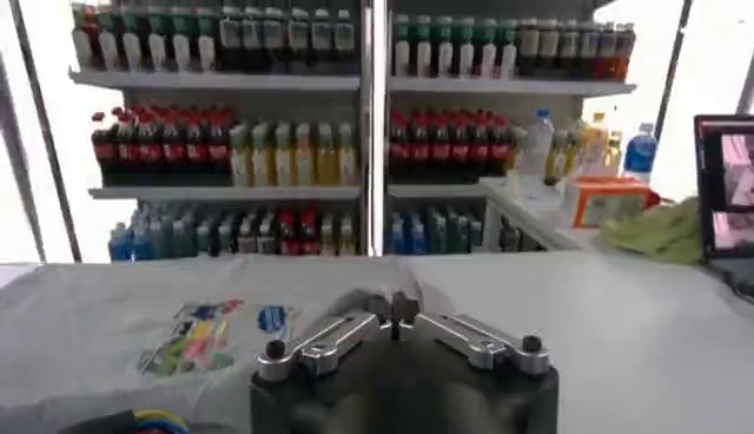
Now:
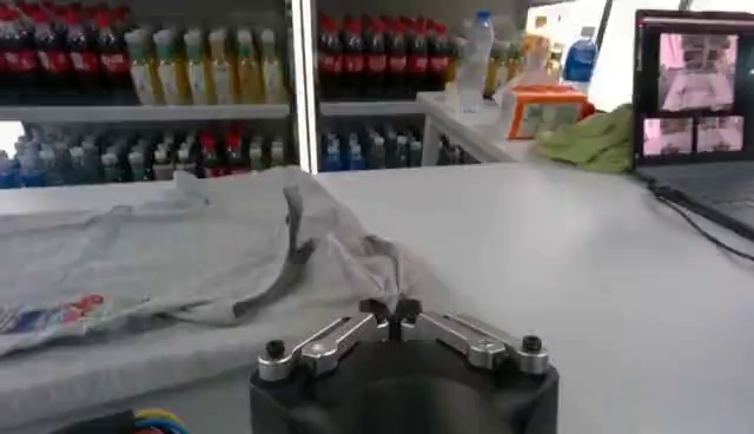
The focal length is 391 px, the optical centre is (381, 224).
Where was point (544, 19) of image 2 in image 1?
[602, 115]
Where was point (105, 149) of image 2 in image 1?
[200, 222]
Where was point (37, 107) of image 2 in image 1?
[152, 188]
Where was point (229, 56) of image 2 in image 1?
[311, 145]
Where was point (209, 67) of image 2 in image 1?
[293, 155]
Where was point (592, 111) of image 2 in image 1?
[656, 201]
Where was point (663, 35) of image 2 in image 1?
[725, 137]
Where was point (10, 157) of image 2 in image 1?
[126, 228]
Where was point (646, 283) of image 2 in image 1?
[730, 381]
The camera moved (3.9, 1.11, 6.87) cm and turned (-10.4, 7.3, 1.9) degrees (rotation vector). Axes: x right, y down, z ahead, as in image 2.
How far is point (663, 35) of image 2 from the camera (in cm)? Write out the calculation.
In image 1: (725, 137)
Lens distortion: small
Without the rotation = (725, 137) rotated by (10.4, -7.3, -1.9) degrees = (658, 61)
Parallax in y = 61 - 35 = 26 px
Pixels from centre = 61 - 224 = -163 px
Depth = (focal length * move down - pixels from centre * move ahead) / parallax = (391 * 1.11 - (-163) * 6.87) / 26 = (434.01 - (-1119.81)) / 26 = 1553.82 / 26 = 59.8 cm
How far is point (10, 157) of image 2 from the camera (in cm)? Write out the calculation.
In image 1: (126, 228)
Lens distortion: small
Without the rotation = (126, 228) rotated by (10.4, -7.3, -1.9) degrees = (43, 163)
Parallax in x = 43 - 10 = 33 px
Pixels from centre = 43 - 381 = -338 px
Depth = (focal length * move right - pixels from centre * move ahead) / parallax = (391 * 3.9 - (-338) * 6.87) / 33 = (1524.9 - (-2322.06)) / 33 = 3846.96 / 33 = 116.6 cm
